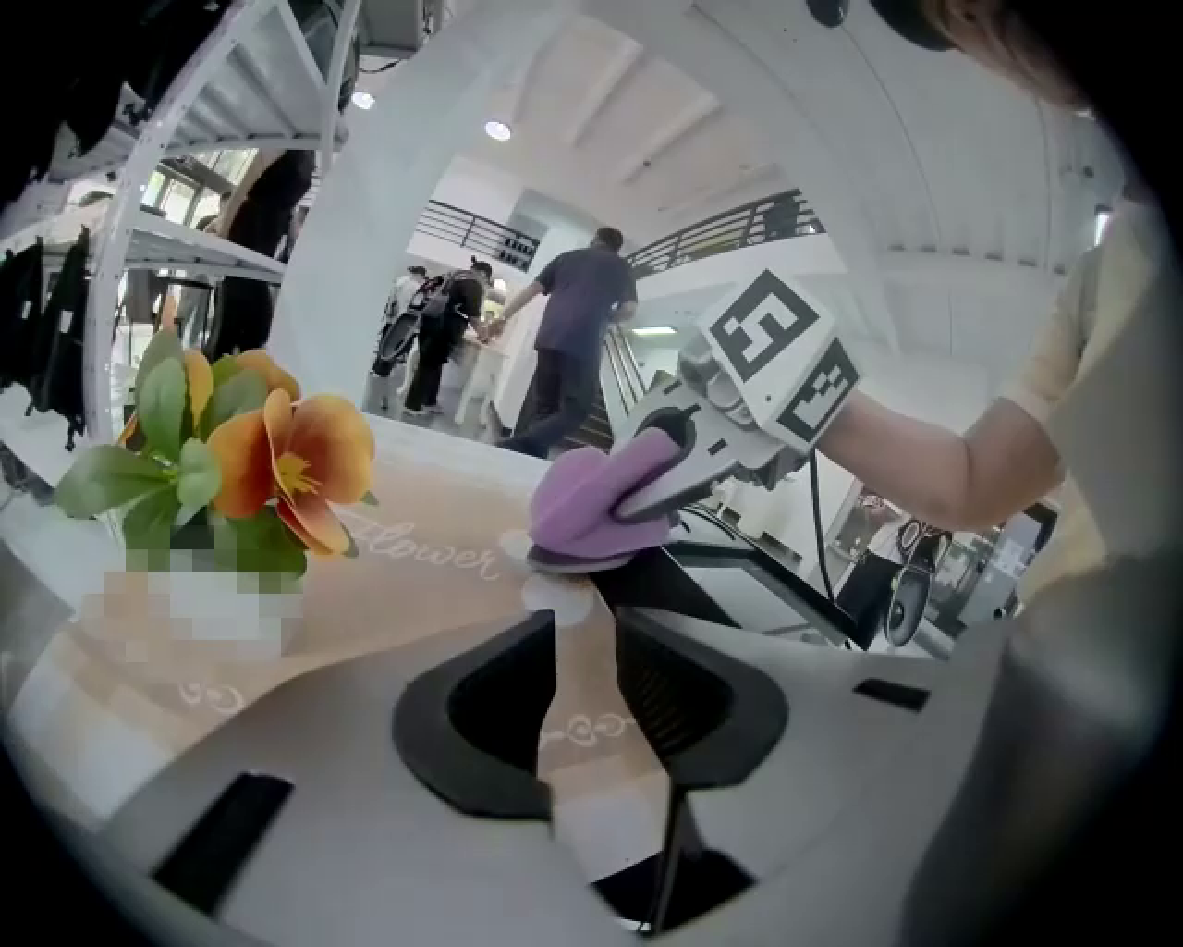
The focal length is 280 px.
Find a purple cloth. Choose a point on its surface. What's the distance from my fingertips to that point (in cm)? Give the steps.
Where the fingertips would meet: pixel (603, 603), depth ≈ 11.0 cm
Purple cloth: pixel (573, 504), depth ≈ 20.6 cm
Forward = object depth - fingertip depth = 20.6 - 11.0 = 9.6 cm
Right of the fingertips ≈ -1.6 cm
Down from the fingertips ≈ -3.2 cm
Straight-line distance = √(forward² + right² + down²) = √(9.6² + (-1.6)² + (-3.2)²) = 10.2 cm
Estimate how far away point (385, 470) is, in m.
0.298
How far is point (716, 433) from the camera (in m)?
0.174
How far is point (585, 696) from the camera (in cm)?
14.7
